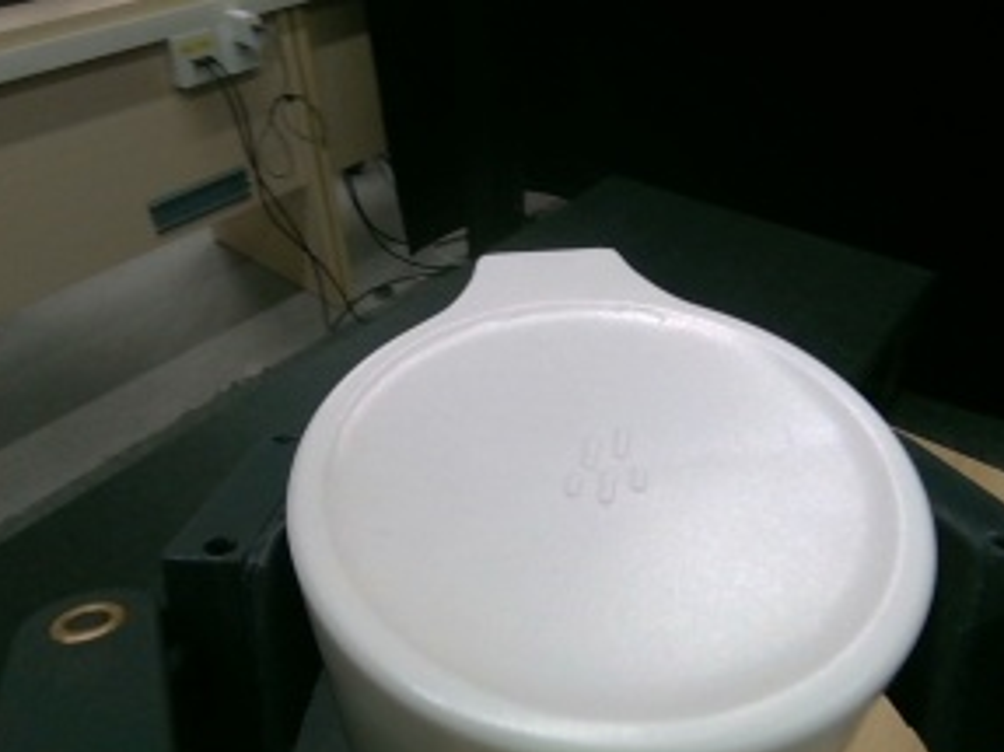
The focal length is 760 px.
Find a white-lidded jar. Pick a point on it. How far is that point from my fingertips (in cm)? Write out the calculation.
Where the fingertips would meet: at (562, 472), depth ≈ 11.4 cm
White-lidded jar: at (610, 578), depth ≈ 7.0 cm
Ahead = object depth - fingertip depth = 7.0 - 11.4 = -4.4 cm
Right of the fingertips ≈ 0.1 cm
Down from the fingertips ≈ 0.7 cm
Distance = sqrt(ahead^2 + right^2 + down^2) = sqrt((-4.4)^2 + 0.1^2 + 0.7^2) = 4.5 cm
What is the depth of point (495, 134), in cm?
143.6
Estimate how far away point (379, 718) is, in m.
0.068
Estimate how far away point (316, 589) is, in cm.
6.9
